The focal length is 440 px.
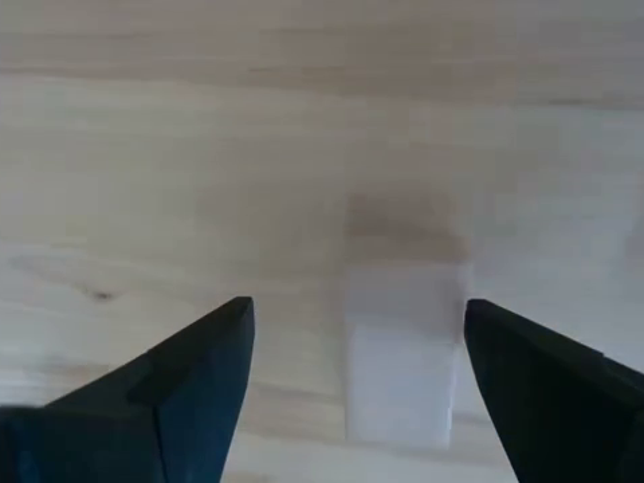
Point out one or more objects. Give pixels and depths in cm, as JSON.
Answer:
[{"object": "pale cube", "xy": [401, 353], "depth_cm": 12.3}]

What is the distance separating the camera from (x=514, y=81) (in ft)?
0.285

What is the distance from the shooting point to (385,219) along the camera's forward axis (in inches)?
4.22

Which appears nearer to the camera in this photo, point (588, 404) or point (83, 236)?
point (588, 404)

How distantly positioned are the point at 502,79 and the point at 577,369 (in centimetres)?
5.7

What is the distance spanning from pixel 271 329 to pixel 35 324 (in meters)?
0.089

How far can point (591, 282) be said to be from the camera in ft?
0.343

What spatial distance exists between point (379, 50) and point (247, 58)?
0.029 m

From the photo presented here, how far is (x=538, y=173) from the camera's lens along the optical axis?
0.095 metres

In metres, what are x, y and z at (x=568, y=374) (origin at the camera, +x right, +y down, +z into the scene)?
(0.039, 0.021, 0.068)

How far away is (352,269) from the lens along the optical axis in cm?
11.5

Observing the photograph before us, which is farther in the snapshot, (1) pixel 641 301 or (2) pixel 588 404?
(1) pixel 641 301

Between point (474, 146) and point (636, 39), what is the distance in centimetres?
3.4

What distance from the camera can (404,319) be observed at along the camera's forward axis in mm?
118

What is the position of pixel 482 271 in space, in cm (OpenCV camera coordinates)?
(4.0, 0.8, 10.9)

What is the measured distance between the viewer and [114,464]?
48 millimetres

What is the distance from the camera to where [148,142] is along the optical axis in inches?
4.32

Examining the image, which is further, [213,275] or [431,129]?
[213,275]
